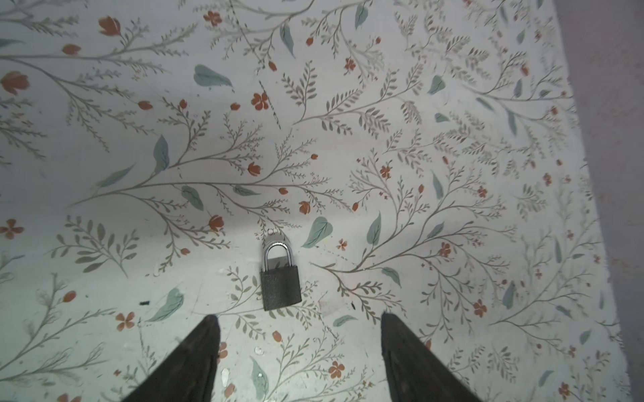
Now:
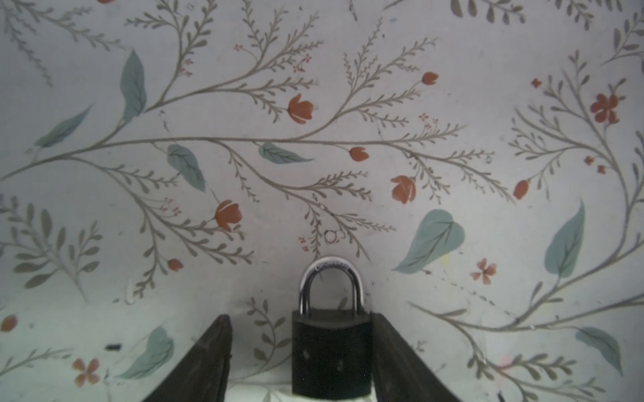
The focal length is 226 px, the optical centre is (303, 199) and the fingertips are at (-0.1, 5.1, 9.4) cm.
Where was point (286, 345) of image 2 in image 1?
[249, 290]
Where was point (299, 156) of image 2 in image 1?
[254, 192]
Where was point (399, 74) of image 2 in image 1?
[301, 154]
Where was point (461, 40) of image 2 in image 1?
[326, 140]
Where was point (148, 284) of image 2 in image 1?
[168, 263]
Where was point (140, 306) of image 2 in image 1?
[163, 277]
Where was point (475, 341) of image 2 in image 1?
[340, 278]
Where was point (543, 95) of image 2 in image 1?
[361, 166]
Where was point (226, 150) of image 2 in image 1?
[215, 189]
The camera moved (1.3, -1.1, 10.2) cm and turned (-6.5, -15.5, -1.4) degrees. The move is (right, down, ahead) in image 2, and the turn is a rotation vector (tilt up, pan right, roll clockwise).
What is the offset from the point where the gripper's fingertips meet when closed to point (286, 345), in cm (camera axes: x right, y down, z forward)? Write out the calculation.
Match in image 1: (249, 290)
Lens distortion: small
With the camera's turn undone = (249, 290) rotated by (6.5, 15.5, 1.4) degrees = (310, 259)
Shift in y = 259 - 345 = -86 px
Pixels from centre = 259 - 199 = 60 px
Depth = (focal length × move down - pixels from centre × move ahead) / shift = (226 × (-1.1) - 60 × 10.2) / (-86) = (-248.6 - 612) / (-86) = -860.6 / (-86) = 10.0 cm
Right of the camera ≈ -0.7 cm
Down from the camera ≈ 6.1 cm
Offset = (right, down, depth) - fingertips = (-0.7, 6.1, 10.0) - (-0.1, 5.1, 9.4) = (-0.6, 1.0, 0.6) cm
If I closed now, would that point be between the fingertips? maybe
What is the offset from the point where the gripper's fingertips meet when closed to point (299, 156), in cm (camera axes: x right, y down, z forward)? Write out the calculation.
Match in image 1: (254, 192)
Lens distortion: small, but non-square pixels can throw off triangulation
Depth by eye ≈ 9.8 cm
Right of the camera ≈ -0.2 cm
Down from the camera ≈ -1.7 cm
Offset = (right, down, depth) - fingertips = (-0.2, -1.7, 9.8) - (-0.1, 5.1, 9.4) = (-0.1, -6.8, 0.4) cm
If I closed now, would that point be between the fingertips? no
